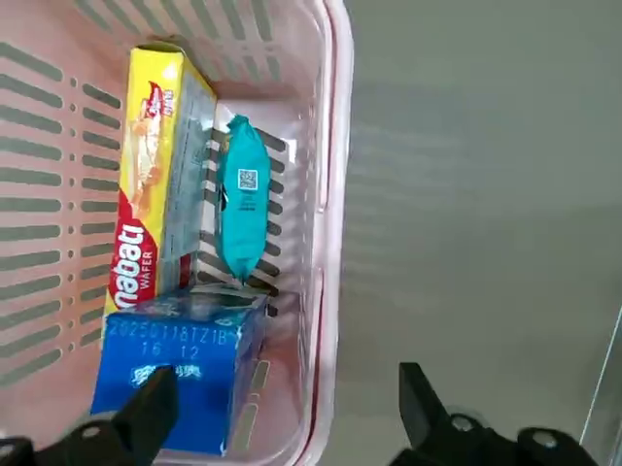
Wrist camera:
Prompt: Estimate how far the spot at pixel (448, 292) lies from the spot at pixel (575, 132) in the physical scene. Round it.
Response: 7 inches

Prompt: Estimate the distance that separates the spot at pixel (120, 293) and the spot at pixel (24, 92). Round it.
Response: 5 inches

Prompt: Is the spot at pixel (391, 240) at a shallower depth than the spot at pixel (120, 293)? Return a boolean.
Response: false

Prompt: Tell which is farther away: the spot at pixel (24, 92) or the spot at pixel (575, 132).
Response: the spot at pixel (575, 132)

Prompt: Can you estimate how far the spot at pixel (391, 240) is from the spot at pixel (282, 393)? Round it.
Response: 6 inches

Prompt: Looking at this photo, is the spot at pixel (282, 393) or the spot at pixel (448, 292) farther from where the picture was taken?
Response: the spot at pixel (448, 292)

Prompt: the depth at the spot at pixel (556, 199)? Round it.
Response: 13 inches

